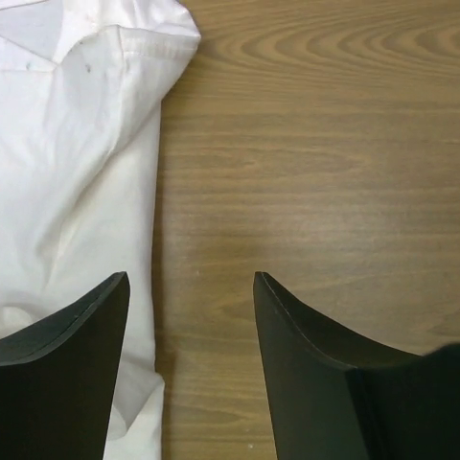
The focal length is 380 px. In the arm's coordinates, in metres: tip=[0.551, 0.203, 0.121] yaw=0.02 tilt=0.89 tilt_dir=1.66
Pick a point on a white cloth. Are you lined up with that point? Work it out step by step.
White cloth: at (28, 104)
Where the gripper would land, going straight down: (208, 265)
Gap right in the picture ≈ -0.121 m
Gap up in the picture ≈ 0.108 m
Picture right, in the arm's axes = (cos(yaw), sin(yaw)) = (cos(0.02), sin(0.02)) = (1.000, 0.020)
Picture up, in the arm's axes = (-sin(yaw), cos(yaw)) = (-0.020, 1.000)
Move = gap right × picture right + gap up × picture up = -0.121 × (1.000, 0.020) + 0.108 × (-0.020, 1.000) = (-0.123, 0.106) m
New position = tip + move = (0.551, 0.203) + (-0.123, 0.106) = (0.428, 0.309) m
Distance to move = √((-0.123)² + 0.106²) = 0.162 m
Lined up (within 0.02 m)? 0.162 ≥ 0.02, so no
